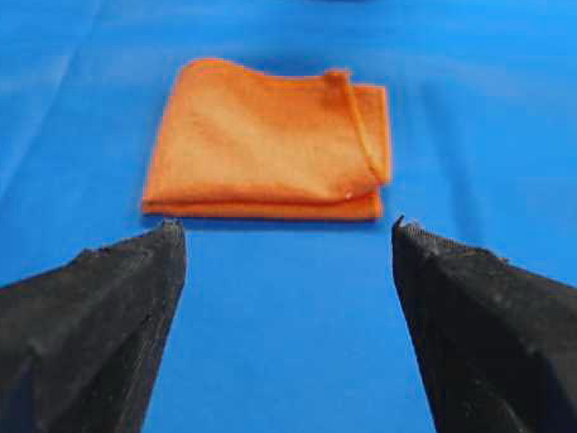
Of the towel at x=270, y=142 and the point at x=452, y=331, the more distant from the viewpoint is the towel at x=270, y=142.
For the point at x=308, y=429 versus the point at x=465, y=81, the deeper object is the point at x=465, y=81.
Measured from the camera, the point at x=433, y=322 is 13.9 centimeters away.
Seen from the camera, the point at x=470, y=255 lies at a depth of 13.3 centimeters.
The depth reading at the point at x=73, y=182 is 51.1 centimeters.
